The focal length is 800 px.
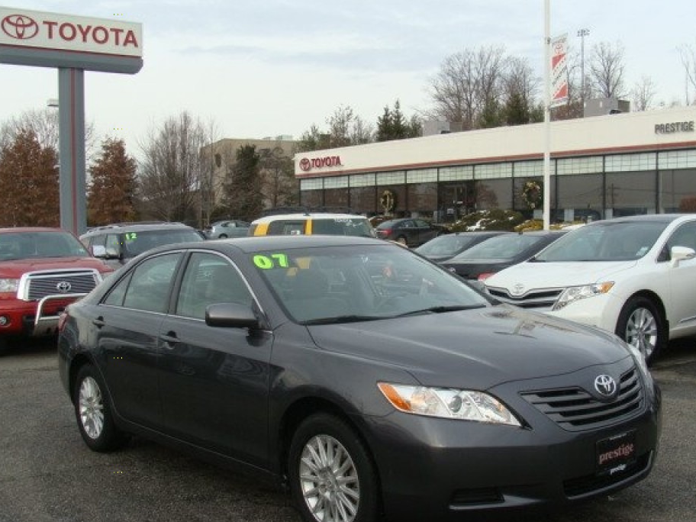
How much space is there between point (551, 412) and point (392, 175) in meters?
42.0

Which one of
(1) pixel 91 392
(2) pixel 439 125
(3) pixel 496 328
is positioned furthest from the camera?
(2) pixel 439 125

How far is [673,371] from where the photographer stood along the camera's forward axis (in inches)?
325

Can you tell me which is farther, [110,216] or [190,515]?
[110,216]

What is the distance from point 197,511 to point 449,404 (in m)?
1.85

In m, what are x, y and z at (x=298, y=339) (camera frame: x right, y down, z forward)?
(-0.26, 0.41, 4.20)

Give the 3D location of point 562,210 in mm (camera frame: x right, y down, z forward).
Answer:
(9571, -2268, 35947)

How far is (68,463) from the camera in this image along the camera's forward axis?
570 centimetres

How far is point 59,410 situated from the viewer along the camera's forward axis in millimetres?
7375

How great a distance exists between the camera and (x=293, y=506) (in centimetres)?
455

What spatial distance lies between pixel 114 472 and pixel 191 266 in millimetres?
1521

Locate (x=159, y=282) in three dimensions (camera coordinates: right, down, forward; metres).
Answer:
(-1.28, 0.15, 5.47)

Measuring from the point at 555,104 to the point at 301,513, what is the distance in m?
19.4

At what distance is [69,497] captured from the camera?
4952 mm

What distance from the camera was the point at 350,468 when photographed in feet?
12.5

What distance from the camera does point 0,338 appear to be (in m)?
10.5

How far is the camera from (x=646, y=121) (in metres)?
32.4

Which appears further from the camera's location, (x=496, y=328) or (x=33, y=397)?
(x=33, y=397)

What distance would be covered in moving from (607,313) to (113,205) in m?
57.5

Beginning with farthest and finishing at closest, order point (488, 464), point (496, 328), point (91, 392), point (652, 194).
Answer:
point (652, 194) > point (91, 392) > point (496, 328) > point (488, 464)

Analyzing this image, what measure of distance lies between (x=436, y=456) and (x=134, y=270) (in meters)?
3.14

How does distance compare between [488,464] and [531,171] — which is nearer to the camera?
[488,464]

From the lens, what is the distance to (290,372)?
4.10 m
